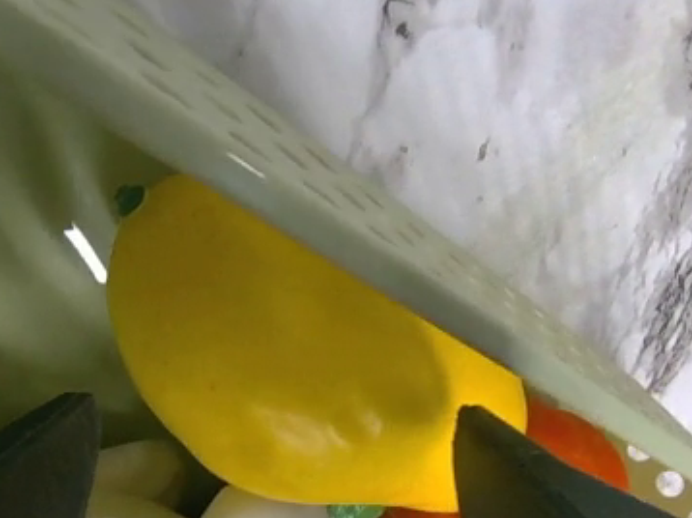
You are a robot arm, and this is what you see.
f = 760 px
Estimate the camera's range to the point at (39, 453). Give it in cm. Roughly 11.1 centimeters
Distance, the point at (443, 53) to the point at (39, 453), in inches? Roughly 4.7 inches
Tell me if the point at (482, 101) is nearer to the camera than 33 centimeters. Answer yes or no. Yes
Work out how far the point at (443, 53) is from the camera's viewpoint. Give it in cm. Roughly 17.5 centimeters
